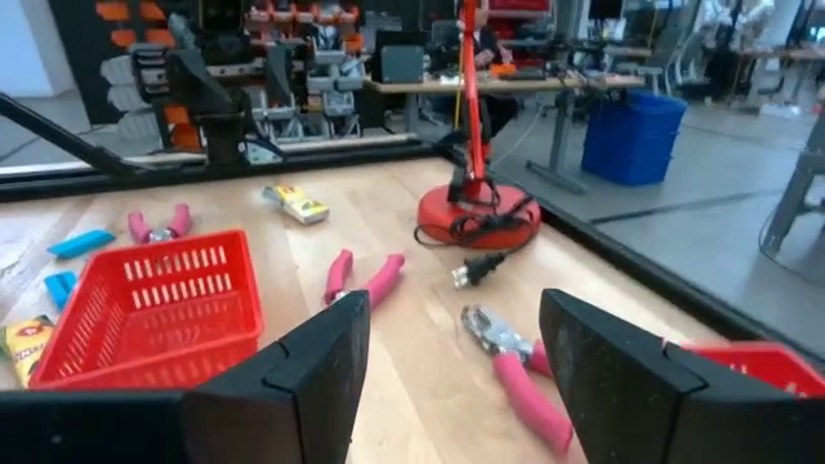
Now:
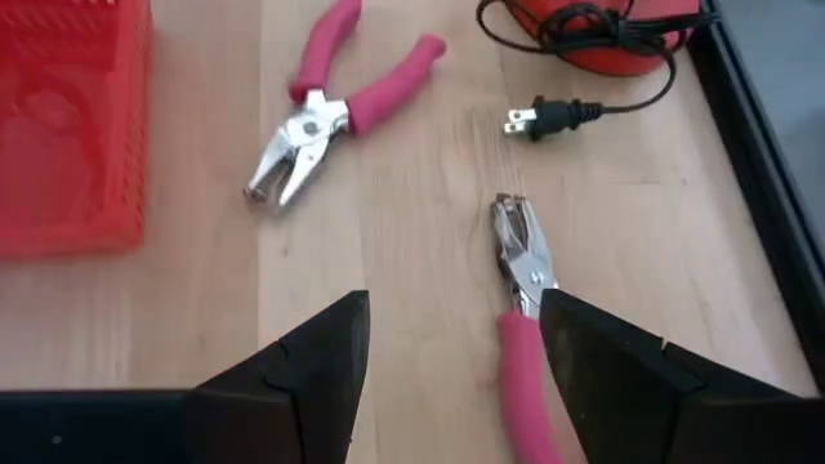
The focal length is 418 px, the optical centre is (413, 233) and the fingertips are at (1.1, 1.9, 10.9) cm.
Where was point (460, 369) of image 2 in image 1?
[480, 407]
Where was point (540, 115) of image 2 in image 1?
[469, 267]
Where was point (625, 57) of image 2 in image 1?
[506, 233]
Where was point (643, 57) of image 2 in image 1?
[516, 230]
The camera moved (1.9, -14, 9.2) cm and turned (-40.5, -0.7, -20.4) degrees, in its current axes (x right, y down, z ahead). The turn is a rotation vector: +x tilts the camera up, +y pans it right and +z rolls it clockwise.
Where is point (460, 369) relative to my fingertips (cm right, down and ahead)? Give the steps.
Match in image 1: (480, 407)
Lens distortion: small
Without the rotation = (480, 407) rotated by (40.5, 0.7, 20.4) degrees = (473, 118)
Parallax in y = 118 - 369 = -251 px
Pixels from centre = 118 - 233 = -115 px
Depth = (focal length × move down - pixels from centre × move ahead) / parallax = (418 × (-14) - (-115) × 9.2) / (-251) = (-5852 - (-1058)) / (-251) = -4794 / (-251) = 19.1 cm
Right of the camera = (x - centre x) × depth / focal length = (460 - 413) × 19.1 / 418 = 2.1 cm
Down from the camera = (y - centre y) × depth / focal length = (369 - 233) × 19.1 / 418 = 6.2 cm
Offset = (right, down, depth) - fingertips = (2.1, 6.2, 19.1) - (1.1, 1.9, 10.9) = (1.0, 4.3, 8.2) cm
Is that point where the fingertips would close? no
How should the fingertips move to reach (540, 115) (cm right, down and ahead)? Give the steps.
Match in image 1: (469, 267)
Lens distortion: small
Without the rotation = (469, 267) rotated by (40.5, 0.7, 20.4) degrees = (529, -36)
Parallax in y = -36 - 115 = -151 px
Pixels from centre = -36 - 233 = -269 px
Depth = (focal length × move down - pixels from centre × move ahead) / parallax = (418 × (-14) - (-269) × 9.2) / (-151) = (-5852 - (-2474.8)) / (-151) = -3377.2 / (-151) = 22.4 cm
Right of the camera = (x - centre x) × depth / focal length = (540 - 413) × 22.4 / 418 = 6.8 cm
Down from the camera = (y - centre y) × depth / focal length = (115 - 233) × 22.4 / 418 = -6.3 cm
Offset = (right, down, depth) - fingertips = (6.8, -6.3, 22.4) - (1.1, 1.9, 10.9) = (5.7, -8.2, 11.5) cm
Is that point where the fingertips would close? no
